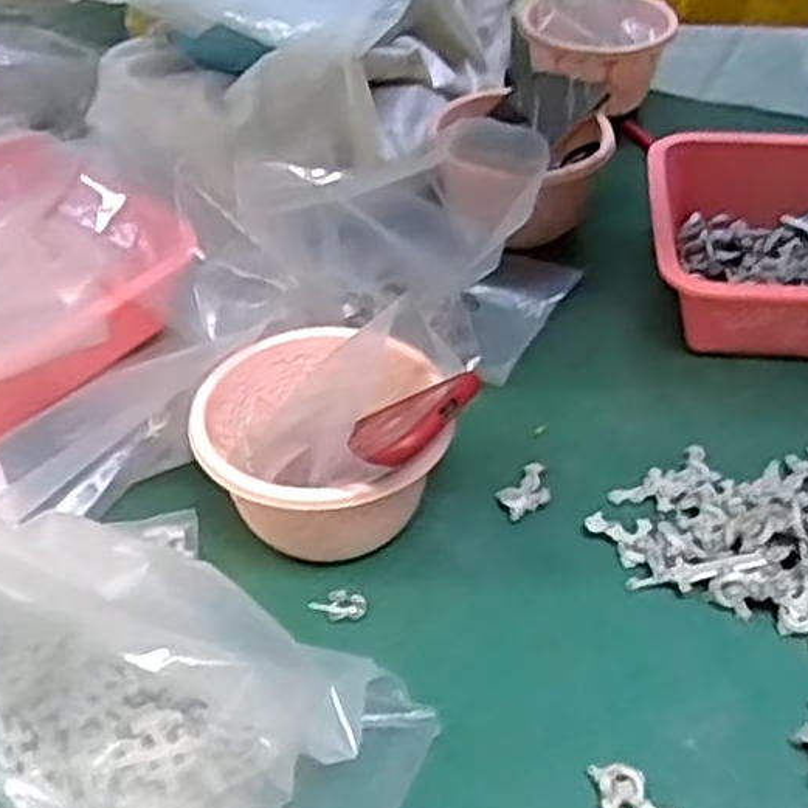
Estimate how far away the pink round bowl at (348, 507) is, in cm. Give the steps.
Edge pixels: (186, 431), (455, 431)
Real size ≈ 16.2 cm
Size in the image = 455 − 186 = 269 px
Focal length ≈ 1040 px
Depth = focal length × real size / size in the image = 1040 × 16.2 / 269 = 62.6 cm
